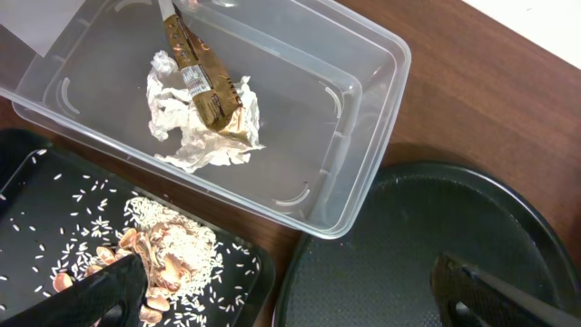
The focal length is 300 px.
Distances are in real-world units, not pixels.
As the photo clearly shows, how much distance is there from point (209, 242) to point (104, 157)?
13.5 cm

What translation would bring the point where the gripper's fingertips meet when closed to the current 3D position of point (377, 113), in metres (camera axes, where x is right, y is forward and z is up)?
(0.079, 0.174, 0.080)

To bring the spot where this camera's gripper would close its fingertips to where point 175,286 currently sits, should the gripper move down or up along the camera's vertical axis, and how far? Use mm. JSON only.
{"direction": "down", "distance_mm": 81}

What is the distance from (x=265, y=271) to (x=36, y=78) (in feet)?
0.969

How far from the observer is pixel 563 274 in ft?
1.137

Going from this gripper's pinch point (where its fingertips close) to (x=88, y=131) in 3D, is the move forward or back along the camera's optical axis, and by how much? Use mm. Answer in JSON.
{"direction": "forward", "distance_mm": 116}

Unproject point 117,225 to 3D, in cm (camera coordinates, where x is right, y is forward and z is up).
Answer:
(-16.6, 27.9, -5.9)

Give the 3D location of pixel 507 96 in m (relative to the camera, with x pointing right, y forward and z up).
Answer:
(0.298, 0.402, 0.093)

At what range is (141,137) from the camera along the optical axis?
29.9 cm

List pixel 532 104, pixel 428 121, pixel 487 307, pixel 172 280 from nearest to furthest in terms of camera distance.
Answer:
pixel 487 307 → pixel 172 280 → pixel 428 121 → pixel 532 104

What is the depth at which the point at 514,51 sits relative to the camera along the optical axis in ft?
1.378

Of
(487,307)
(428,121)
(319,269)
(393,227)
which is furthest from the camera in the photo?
(428,121)

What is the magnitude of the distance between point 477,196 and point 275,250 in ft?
0.831

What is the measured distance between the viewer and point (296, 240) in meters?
0.313

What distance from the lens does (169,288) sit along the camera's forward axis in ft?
0.899

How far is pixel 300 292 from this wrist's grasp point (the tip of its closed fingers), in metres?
0.228

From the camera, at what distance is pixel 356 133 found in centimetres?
31.4

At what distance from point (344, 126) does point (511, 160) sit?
23.4cm

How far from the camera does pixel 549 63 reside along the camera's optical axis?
16.85 inches

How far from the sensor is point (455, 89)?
388 mm

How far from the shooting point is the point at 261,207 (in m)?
0.227

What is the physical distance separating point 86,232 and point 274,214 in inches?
7.35

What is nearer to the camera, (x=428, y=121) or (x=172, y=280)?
(x=172, y=280)

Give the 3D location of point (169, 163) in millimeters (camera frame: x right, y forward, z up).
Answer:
(-102, 245, 1)

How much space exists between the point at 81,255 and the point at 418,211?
35.1cm

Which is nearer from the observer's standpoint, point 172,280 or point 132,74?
point 172,280
